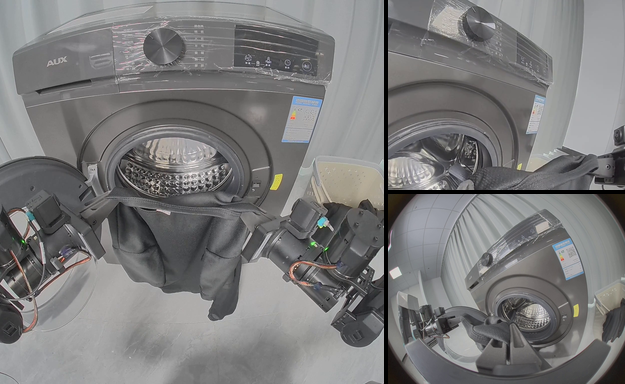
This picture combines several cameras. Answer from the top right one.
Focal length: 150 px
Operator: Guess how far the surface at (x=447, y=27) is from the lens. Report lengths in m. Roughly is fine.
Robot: About 0.20 meters.
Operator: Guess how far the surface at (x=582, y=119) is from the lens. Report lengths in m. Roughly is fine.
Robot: Estimated at 2.35 meters.
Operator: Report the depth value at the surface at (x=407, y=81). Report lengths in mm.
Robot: 173 millimeters, roughly.
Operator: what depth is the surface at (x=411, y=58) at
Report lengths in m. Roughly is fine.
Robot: Depth: 0.17 meters.
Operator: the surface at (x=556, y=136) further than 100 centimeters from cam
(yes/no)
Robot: yes
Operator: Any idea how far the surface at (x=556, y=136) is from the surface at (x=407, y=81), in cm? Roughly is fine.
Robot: About 227 centimeters apart.
